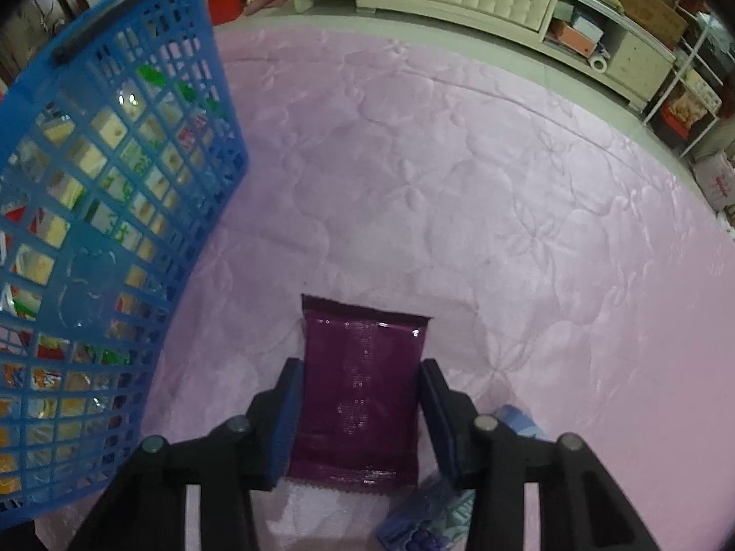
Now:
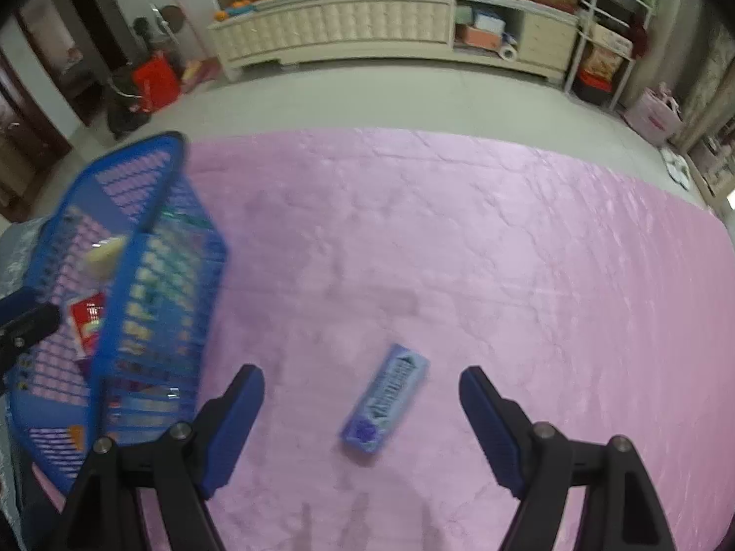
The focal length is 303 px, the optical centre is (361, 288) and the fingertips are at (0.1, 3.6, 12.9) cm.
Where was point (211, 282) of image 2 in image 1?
[205, 212]
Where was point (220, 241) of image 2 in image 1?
[239, 150]
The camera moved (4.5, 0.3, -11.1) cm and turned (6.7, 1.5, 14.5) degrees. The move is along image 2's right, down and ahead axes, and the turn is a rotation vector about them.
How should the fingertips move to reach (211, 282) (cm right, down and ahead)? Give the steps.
Match in image 1: (205, 212)
Lens distortion: large, but it has little effect on this depth
Without the rotation = (205, 212) rotated by (-6.7, -1.5, -14.5) degrees = (188, 290)
Disparity in x = 188 - 211 = -23 px
Pixels from centre = 188 - 361 = -173 px
Depth = (focal length * move right - pixels from centre * move ahead) / disparity = (303 * 4.5 - (-173) * (-11.1)) / (-23) = (1363.5 - 1920.3) / (-23) = -556.8 / (-23) = 24.2 cm
Right of the camera: about -13.1 cm
Down from the camera: about -0.5 cm
From the fingertips = (right, down, depth) - fingertips = (-13.1, -0.5, 24.2) - (0.1, 3.6, 12.9) = (-13.2, -4.1, 11.3) cm
Is that point where the fingertips would close? no
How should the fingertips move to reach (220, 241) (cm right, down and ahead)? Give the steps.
Match in image 1: (239, 150)
Lens distortion: too large to triangulate
Estimated depth: about 26.0 cm
Right of the camera: about -13.2 cm
Down from the camera: about -4.4 cm
From the fingertips = (right, down, depth) - fingertips = (-13.2, -4.4, 26.0) - (0.1, 3.6, 12.9) = (-13.3, -8.0, 13.1) cm
Is that point where the fingertips would close? no
